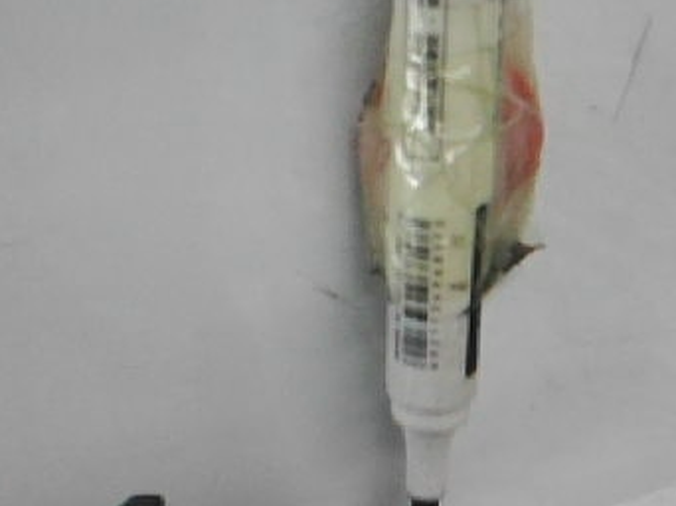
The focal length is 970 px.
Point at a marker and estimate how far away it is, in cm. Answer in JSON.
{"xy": [441, 212], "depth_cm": 13.8}
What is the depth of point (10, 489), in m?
0.165
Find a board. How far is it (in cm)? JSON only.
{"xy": [87, 155], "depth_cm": 15.0}
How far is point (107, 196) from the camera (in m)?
0.152
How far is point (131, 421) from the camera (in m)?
0.165
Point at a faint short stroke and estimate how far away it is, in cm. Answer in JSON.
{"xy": [633, 64], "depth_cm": 16.2}
